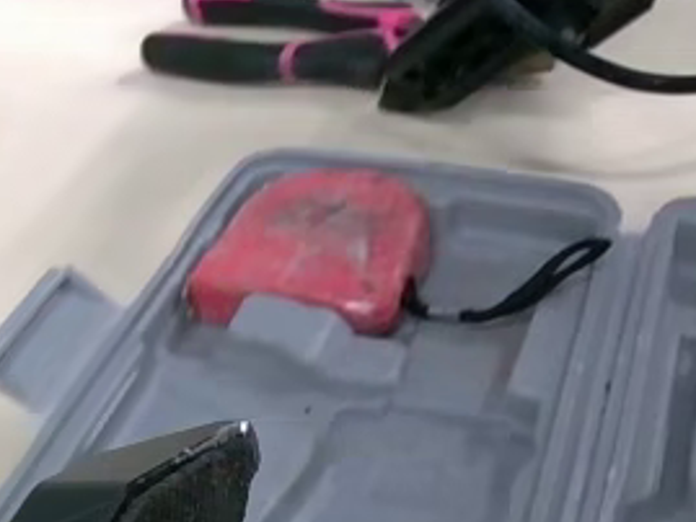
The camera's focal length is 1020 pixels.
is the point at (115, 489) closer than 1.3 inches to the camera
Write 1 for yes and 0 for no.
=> 0
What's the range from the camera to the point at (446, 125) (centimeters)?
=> 36.7
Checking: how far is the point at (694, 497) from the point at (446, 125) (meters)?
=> 0.184
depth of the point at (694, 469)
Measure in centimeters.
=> 22.4
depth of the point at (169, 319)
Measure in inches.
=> 11.3
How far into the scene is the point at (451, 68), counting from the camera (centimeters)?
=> 35.9
